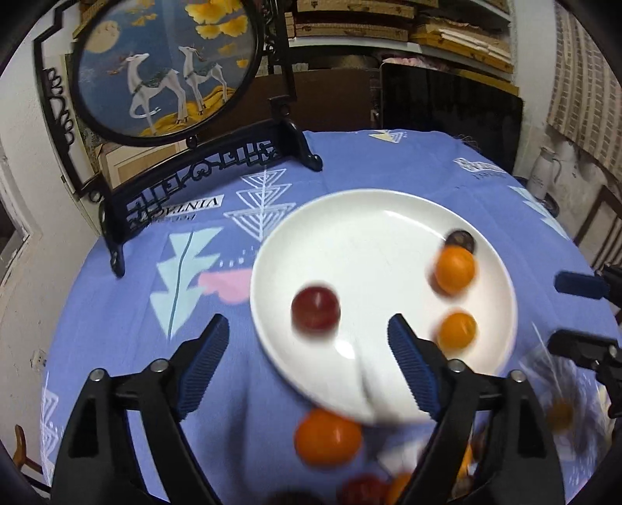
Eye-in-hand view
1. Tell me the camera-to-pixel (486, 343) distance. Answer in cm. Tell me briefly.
Approximately 15.6 cm.
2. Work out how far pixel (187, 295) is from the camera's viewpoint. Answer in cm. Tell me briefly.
23.8 cm or so.
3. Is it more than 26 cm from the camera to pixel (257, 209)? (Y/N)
Y
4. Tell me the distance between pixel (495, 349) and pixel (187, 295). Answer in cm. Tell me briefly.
Somewhere around 30.6 cm.
